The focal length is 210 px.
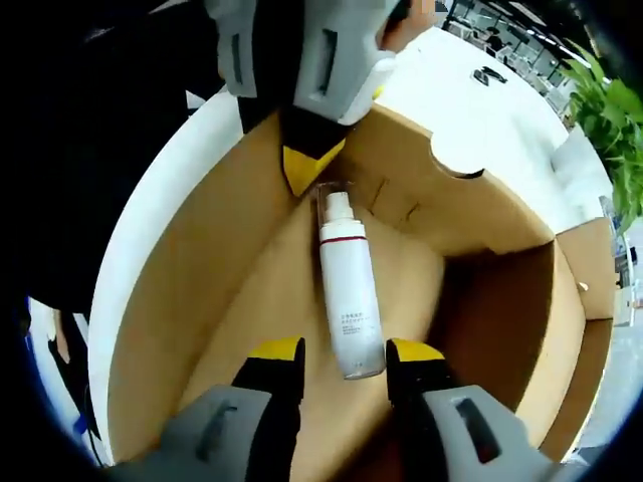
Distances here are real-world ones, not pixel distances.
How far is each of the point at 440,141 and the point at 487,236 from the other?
6.31 inches

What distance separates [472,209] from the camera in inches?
3.89

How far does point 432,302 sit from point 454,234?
0.06 meters

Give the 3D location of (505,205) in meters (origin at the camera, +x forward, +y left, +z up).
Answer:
(0.082, -0.087, 0.021)

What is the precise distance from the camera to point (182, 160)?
0.17 meters

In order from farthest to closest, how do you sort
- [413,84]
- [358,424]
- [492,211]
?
[413,84] → [358,424] → [492,211]

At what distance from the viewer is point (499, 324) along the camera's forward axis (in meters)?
0.10

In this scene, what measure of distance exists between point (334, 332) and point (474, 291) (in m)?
0.11

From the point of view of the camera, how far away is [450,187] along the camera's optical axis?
96 mm

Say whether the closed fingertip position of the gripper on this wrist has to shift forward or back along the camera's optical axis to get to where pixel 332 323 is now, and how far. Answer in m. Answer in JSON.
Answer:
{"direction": "back", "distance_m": 0.020}

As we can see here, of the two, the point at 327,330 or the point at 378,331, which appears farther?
the point at 327,330

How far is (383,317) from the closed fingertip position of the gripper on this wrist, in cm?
2.7

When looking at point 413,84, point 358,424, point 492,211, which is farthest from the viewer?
point 413,84

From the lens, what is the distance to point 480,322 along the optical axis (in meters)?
0.12

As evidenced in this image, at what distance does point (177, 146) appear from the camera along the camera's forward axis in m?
0.18

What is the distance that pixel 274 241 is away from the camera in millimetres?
150

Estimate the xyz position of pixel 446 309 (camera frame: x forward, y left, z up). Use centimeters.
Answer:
(14.6, -8.7, -5.1)

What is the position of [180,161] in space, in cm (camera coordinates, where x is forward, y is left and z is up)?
(17.4, 17.3, 9.4)

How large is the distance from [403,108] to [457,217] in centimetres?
19.4

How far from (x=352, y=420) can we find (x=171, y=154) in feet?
1.05

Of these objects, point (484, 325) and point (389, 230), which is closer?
point (484, 325)

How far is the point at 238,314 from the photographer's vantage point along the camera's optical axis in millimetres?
134

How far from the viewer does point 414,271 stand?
153mm

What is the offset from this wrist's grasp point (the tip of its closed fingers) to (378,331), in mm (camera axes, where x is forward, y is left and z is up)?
(-20, -12, 8)

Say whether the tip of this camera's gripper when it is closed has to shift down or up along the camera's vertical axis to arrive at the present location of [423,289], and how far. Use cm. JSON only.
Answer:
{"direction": "up", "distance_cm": 2.2}

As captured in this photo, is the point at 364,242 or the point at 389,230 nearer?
the point at 364,242
